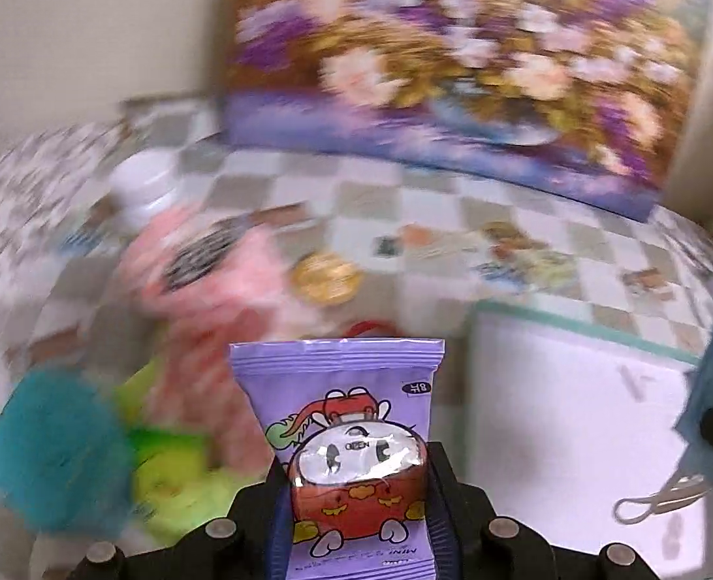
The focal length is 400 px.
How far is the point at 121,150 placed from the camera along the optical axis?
17.85 inches

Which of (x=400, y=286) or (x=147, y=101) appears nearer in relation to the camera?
(x=400, y=286)

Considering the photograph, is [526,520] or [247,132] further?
[247,132]

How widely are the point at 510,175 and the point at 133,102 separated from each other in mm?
505

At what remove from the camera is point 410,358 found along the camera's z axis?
0.372 feet

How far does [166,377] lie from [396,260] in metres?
0.22

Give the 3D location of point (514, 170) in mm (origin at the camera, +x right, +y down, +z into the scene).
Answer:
(195, -155, 459)

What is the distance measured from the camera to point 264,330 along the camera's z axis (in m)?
0.23

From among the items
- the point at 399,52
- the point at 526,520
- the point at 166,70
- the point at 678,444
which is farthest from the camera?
the point at 166,70

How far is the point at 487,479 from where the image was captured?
24.8 cm

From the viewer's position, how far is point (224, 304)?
0.747ft

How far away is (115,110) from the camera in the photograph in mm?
503

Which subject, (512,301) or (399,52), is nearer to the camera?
(512,301)

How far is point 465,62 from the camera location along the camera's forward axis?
0.39 m

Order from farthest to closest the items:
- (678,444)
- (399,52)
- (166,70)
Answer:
(166,70), (399,52), (678,444)

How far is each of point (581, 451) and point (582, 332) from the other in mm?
106

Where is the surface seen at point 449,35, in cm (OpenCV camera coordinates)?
(9.9, -28.5, 37.0)

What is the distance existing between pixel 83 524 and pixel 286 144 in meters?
0.43

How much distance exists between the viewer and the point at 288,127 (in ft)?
1.44

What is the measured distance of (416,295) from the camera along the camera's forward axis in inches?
13.51

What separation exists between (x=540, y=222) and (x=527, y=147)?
0.10m

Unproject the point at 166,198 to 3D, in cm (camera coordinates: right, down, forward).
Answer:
(-14.2, -7.3, 27.6)

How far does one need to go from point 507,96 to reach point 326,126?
212 mm
